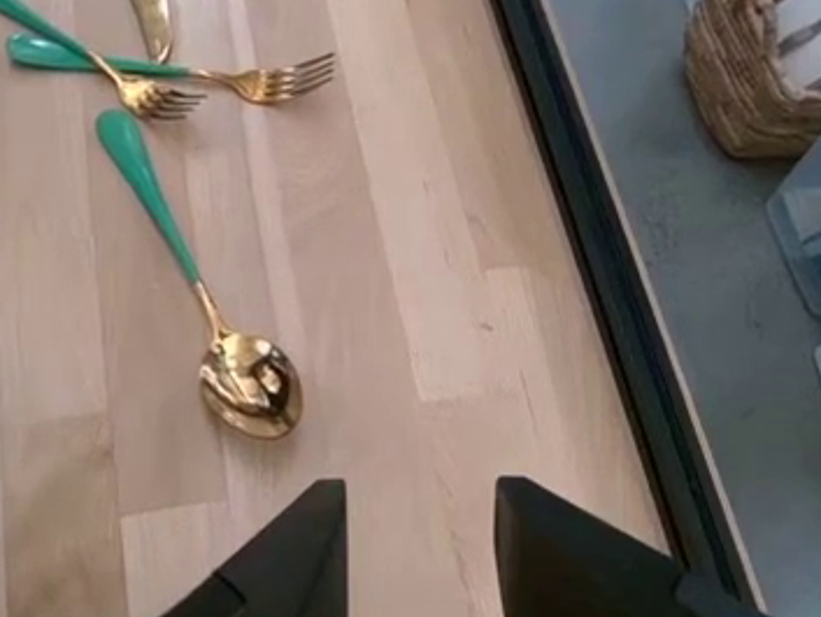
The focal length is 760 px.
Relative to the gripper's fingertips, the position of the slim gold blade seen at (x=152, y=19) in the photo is higher.
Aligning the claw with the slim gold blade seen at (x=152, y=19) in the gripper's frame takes 117 mm left and 102 mm up.
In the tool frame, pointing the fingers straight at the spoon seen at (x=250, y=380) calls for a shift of 51 mm left and 55 mm down.
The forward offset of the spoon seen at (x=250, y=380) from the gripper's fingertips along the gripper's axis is 214 mm.
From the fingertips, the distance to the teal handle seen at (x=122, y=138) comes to 336 mm.
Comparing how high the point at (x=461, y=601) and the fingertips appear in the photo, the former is lower.
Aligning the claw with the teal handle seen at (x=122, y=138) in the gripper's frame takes 124 mm left and 41 mm up.
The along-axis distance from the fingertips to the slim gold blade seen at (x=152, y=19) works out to 367 mm.
